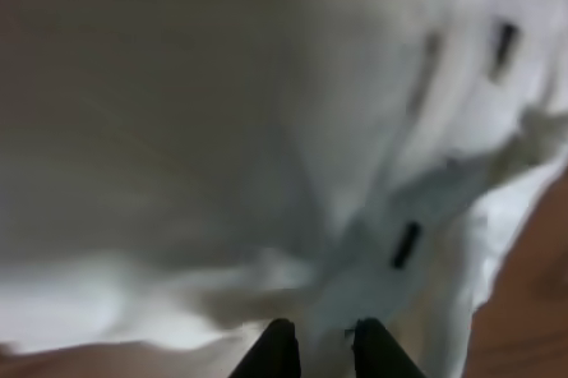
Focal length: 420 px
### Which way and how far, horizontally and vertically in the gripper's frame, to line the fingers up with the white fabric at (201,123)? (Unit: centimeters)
4.2 cm left and 3.1 cm up

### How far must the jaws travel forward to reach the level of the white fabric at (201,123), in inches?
2.6 in

